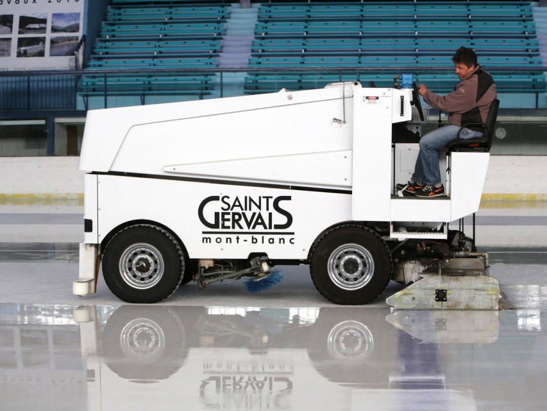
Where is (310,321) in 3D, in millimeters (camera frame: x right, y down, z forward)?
(286, 891, 6126)

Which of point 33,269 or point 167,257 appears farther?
point 33,269

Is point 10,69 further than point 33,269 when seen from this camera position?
Yes

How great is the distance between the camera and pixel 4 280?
8278mm

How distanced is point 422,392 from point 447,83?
1885 centimetres

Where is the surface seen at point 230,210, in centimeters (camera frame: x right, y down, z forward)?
(-37, 5, 677)

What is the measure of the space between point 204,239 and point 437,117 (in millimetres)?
2547

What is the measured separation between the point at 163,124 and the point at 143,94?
1678 cm

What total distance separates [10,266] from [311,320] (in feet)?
15.2

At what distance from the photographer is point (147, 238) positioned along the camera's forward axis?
6.82 m

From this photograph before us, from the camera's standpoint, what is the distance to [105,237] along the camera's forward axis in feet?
22.9

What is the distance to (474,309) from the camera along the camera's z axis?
643 centimetres

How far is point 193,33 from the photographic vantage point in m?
28.8

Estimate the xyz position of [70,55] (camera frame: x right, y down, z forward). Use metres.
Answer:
(-7.03, -5.18, 27.62)

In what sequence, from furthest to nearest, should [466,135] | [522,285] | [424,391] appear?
[522,285] → [466,135] → [424,391]

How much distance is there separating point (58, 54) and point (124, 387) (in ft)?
83.3

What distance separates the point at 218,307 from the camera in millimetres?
6772

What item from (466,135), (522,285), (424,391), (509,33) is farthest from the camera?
(509,33)

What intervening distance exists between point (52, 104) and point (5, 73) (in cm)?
187

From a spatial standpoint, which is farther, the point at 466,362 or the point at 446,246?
the point at 446,246

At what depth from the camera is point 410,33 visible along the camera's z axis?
27662 millimetres

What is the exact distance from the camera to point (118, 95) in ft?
75.6

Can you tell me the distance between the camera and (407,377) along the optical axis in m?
4.52
